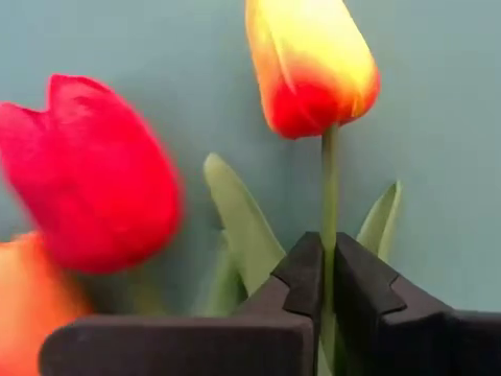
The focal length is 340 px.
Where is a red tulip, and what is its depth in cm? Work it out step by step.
Position in the image: (87, 166)
Opposite edges: (48, 103), (142, 260)
Size in the image = sqrt((142 - 48)**2 + (260 - 103)**2) = 183 px
Physical size ~ 4.0 cm
Depth = focal length * physical size / size in the image = 340 * 4.0 / 183 = 7.4 cm
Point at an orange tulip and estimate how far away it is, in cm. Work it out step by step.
Position in the image: (316, 69)
Opposite edges: (256, 73), (368, 49)
Size in the image = sqrt((368 - 256)**2 + (73 - 49)**2) = 115 px
Physical size ~ 2.8 cm
Depth = focal length * physical size / size in the image = 340 * 2.8 / 115 = 8.3 cm
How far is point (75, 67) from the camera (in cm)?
9.7
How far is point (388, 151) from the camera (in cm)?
11.5
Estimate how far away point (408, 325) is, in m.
0.050
